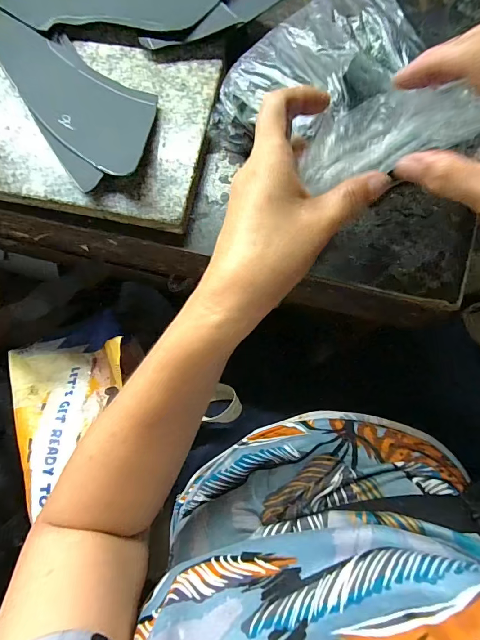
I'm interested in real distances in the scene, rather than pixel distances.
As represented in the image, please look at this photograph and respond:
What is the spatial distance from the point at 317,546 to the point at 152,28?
41.4 cm

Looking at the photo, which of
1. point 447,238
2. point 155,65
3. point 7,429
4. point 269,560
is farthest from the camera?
point 7,429

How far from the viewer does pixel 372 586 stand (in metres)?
0.202

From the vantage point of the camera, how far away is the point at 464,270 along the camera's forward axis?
0.274 metres

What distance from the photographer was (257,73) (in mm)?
268

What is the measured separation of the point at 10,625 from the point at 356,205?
30.9 centimetres

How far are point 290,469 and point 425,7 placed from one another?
41.4 centimetres

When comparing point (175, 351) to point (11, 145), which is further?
point (11, 145)

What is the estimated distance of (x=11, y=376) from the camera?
1.409 ft

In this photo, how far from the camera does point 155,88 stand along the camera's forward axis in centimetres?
30.3

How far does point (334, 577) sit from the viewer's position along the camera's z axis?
0.207 m

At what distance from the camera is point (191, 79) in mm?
301

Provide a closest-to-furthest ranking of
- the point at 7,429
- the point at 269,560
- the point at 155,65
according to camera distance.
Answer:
1. the point at 269,560
2. the point at 155,65
3. the point at 7,429

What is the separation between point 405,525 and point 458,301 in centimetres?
16.8

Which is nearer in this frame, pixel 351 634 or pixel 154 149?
pixel 351 634

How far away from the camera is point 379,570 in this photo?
208 mm

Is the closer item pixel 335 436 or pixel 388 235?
pixel 388 235

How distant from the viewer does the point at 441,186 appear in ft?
0.654

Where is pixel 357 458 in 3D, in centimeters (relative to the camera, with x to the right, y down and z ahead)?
(10.1, 12.0, 31.0)

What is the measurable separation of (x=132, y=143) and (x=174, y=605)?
0.315 m

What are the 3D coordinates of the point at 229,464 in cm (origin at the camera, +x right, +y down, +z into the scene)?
(-1.1, 14.6, 35.6)

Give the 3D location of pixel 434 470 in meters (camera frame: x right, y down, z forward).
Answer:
(0.166, 0.129, 0.309)

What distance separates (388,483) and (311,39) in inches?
13.55
